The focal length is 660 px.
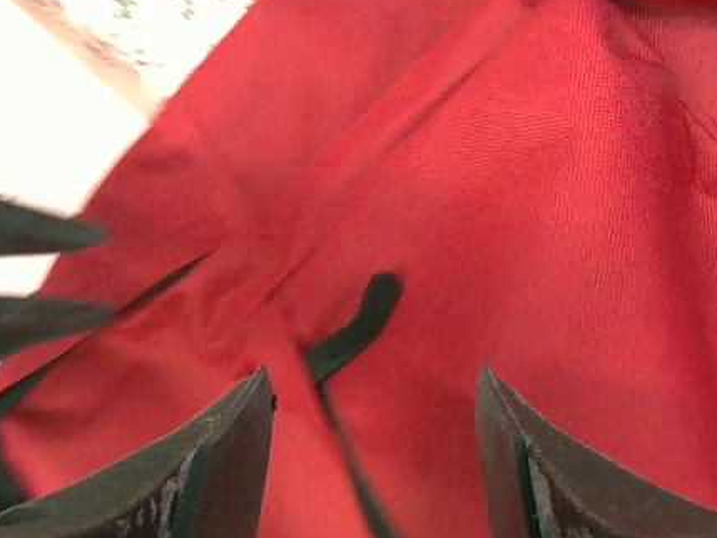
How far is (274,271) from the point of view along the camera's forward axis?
0.26 m

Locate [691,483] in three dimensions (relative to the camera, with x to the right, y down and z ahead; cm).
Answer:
(10.0, 6.5, 18.8)

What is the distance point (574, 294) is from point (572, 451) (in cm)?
10.5

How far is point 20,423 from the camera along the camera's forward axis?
0.858 feet

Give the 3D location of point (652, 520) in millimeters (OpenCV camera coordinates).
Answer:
(31, 27, 66)

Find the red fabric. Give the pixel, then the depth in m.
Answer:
(612, 203), 0.192 m

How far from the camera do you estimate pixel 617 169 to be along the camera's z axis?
0.19 m

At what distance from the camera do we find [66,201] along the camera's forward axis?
368 mm

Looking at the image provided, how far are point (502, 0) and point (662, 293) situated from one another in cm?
11.0

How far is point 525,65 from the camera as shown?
207 mm

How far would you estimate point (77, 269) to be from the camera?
272 millimetres

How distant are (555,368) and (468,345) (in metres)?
0.03

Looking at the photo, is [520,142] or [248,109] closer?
[520,142]

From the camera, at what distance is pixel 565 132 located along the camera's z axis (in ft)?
0.65

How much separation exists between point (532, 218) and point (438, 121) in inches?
1.87

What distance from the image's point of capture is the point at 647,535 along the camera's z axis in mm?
58

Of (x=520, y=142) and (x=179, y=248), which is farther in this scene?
(x=179, y=248)
